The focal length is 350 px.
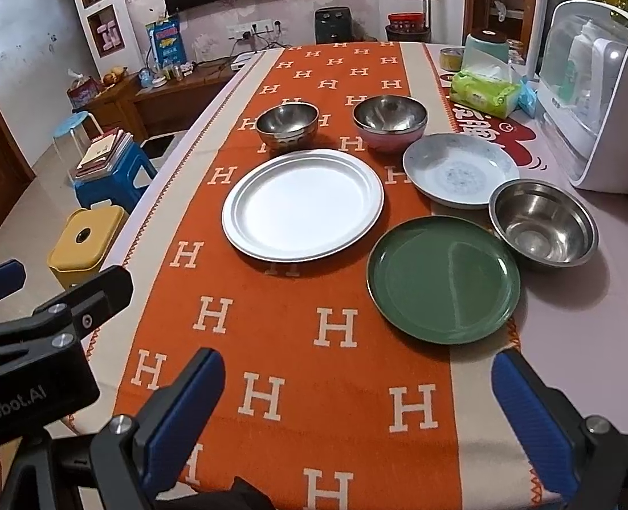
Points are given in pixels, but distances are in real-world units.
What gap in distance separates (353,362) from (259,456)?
134 millimetres

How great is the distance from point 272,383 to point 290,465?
8.7 centimetres

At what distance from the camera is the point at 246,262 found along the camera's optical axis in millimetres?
444

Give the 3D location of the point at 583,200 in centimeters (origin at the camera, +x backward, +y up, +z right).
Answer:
(-42.4, 8.8, 42.0)

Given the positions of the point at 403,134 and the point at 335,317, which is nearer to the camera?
the point at 335,317

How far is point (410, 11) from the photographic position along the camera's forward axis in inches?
66.35

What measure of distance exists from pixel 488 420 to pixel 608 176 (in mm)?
414

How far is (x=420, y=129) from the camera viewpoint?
19.29 inches

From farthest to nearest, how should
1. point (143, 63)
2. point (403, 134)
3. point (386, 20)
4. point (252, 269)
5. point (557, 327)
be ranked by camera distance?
point (143, 63) > point (386, 20) > point (403, 134) > point (252, 269) > point (557, 327)

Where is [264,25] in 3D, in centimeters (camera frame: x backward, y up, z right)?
(-198.2, 154.3, -38.7)

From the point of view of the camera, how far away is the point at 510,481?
229mm

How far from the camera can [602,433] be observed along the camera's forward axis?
0.058 m

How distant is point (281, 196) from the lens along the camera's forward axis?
0.511 meters

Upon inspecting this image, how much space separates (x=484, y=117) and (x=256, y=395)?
631 mm

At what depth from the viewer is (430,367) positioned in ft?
1.049

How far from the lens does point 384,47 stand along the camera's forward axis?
2.973 feet

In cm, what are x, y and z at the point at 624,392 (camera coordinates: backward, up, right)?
(-24.3, -15.5, 33.1)

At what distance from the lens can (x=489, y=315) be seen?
0.333 metres

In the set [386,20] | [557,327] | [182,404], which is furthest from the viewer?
[386,20]

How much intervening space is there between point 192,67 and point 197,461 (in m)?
2.539

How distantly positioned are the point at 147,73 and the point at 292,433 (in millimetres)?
2627

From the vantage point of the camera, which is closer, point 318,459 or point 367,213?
point 318,459

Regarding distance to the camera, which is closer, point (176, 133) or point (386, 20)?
point (386, 20)
